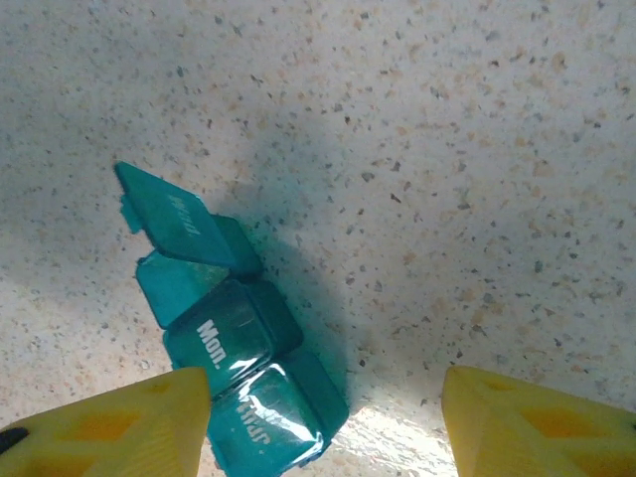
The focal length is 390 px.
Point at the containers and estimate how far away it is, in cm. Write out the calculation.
Location: (234, 348)
Edge pixels: (163, 335), (274, 284)
Size in the image = √((274 − 163)² + (335 − 284)²) = 122 px
Real size ≈ 4.1 cm
Depth = focal length × real size / size in the image = 390 × 4.1 / 122 = 13.1 cm
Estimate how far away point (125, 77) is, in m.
0.179
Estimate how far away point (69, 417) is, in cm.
6.7
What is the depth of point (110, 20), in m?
0.185
